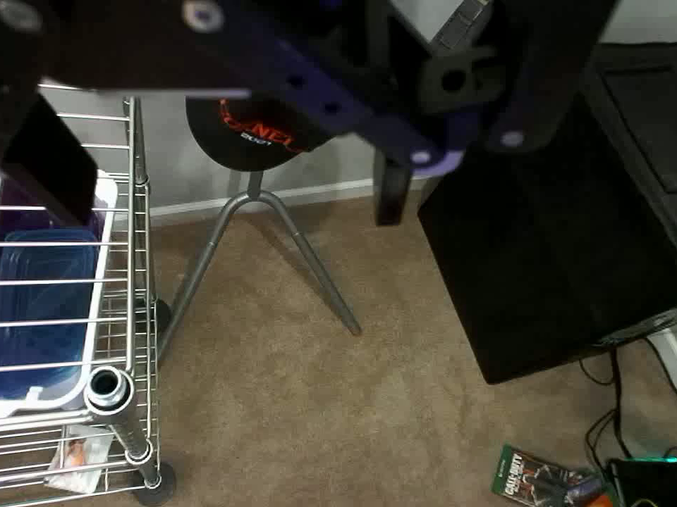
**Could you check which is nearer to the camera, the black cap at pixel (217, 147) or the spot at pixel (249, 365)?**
black cap at pixel (217, 147)

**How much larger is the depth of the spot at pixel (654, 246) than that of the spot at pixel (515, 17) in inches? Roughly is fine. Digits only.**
36

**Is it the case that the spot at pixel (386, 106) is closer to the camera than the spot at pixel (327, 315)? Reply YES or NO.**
YES

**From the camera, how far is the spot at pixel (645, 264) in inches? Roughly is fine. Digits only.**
40

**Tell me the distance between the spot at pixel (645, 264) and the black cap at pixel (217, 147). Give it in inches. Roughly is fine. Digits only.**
34

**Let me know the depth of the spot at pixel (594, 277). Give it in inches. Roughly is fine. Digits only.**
44

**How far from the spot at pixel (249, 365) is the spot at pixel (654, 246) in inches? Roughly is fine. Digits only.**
38

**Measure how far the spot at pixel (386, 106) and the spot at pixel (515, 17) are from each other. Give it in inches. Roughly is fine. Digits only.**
1

